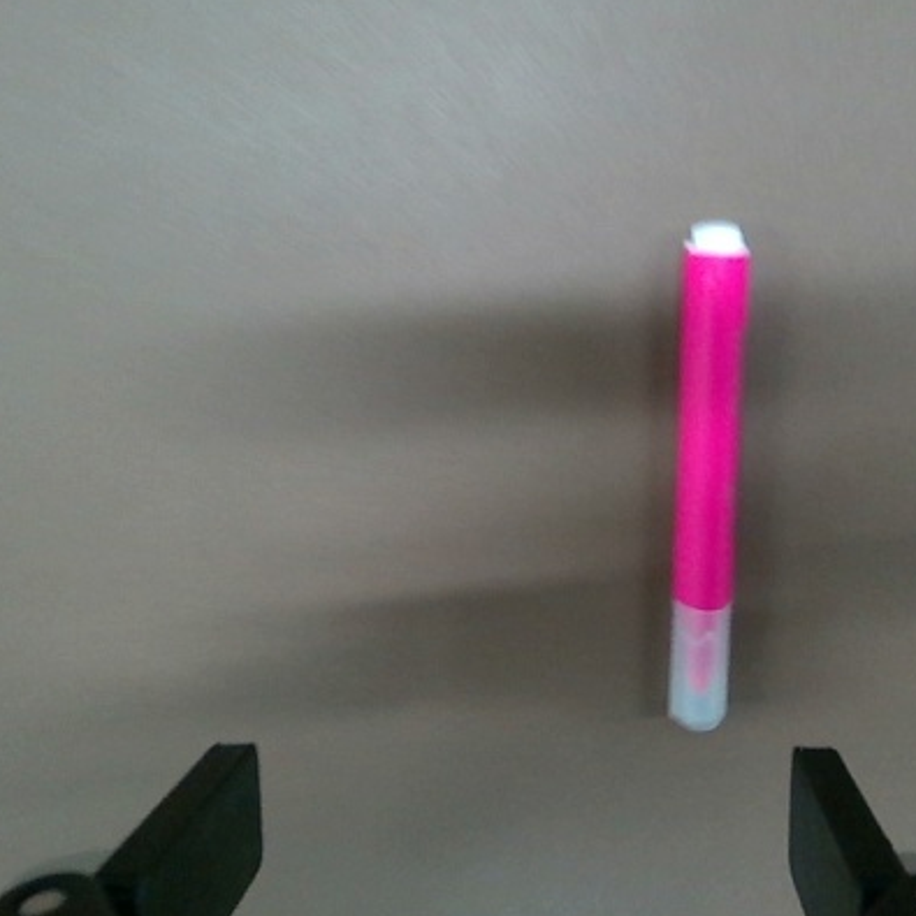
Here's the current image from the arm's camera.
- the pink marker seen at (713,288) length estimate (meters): 0.135
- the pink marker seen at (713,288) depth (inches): 8.4
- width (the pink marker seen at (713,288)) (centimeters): 1.5
